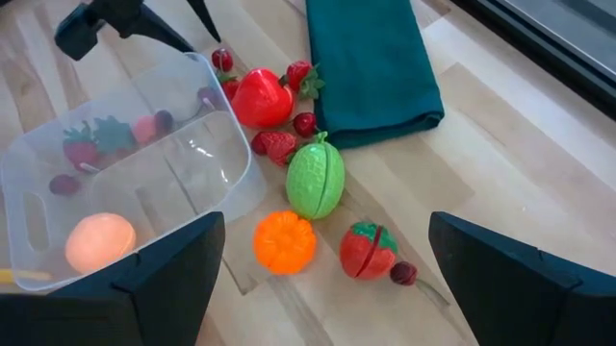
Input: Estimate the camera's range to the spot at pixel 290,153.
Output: 290 mm
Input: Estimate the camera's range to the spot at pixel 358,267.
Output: 239 mm
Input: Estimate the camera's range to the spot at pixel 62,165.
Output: 312 mm
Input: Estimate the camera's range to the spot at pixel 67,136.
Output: 286 mm
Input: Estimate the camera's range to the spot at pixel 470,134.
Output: 295 mm
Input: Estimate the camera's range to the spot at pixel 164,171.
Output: 328 mm
